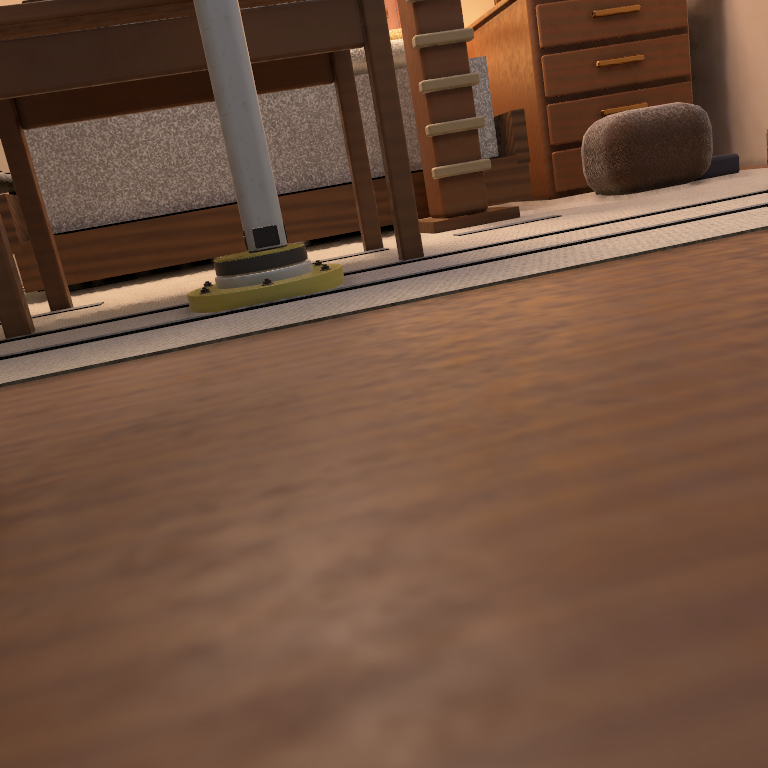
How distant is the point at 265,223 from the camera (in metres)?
1.621

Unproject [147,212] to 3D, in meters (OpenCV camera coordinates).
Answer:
(-0.950, -0.689, 2.939)

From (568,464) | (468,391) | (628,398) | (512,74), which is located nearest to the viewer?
(568,464)

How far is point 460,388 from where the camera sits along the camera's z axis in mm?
707

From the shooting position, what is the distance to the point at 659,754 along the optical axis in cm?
24.5

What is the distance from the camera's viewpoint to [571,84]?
3.445 metres

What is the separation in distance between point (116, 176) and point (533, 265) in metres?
2.085

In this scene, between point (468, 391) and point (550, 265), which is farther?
point (550, 265)

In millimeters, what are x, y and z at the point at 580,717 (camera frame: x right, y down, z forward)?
(72, 122, 267)

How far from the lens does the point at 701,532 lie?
14.81 inches

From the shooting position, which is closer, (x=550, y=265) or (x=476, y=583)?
(x=476, y=583)

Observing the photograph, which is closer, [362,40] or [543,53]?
[362,40]

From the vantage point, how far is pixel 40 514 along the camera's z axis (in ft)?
1.870

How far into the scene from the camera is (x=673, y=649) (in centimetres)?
29.4

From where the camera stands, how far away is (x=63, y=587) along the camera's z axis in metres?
0.441

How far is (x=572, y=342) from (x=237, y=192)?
103.1 cm

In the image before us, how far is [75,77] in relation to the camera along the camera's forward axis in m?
1.679

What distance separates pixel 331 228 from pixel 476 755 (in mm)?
2869

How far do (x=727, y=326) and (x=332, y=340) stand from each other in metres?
0.526

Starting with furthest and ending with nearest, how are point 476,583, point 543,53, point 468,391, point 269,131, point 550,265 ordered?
1. point 543,53
2. point 269,131
3. point 550,265
4. point 468,391
5. point 476,583

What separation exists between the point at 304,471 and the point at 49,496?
0.223 meters

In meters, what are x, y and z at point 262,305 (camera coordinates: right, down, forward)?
(-0.247, -0.160, 1.490)

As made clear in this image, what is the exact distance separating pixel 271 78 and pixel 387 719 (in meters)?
2.257
